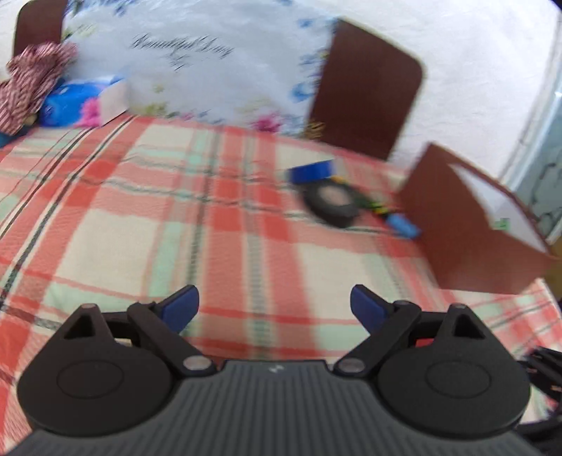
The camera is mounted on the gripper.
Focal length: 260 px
which one is more distant the surface at (58,303) or the surface at (355,270)
Answer in JSON. Answer: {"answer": "surface at (355,270)"}
Compute the depth of the surface at (367,123) in camera coordinates. Report lengths in inches. Answer in JSON. Answer: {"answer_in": 18}
Find the depth of the surface at (255,41). Report lengths in inches. Answer in JSON. Answer: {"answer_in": 13}
Tell me how far into the scene the surface at (144,73) sits, measured from the camera. Report lengths in inches. Answer in JSON. Answer: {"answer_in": 13}
Checking: how far is the surface at (140,126) from my camera right now (inches)? Answer in JSON. Answer: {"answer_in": 13}
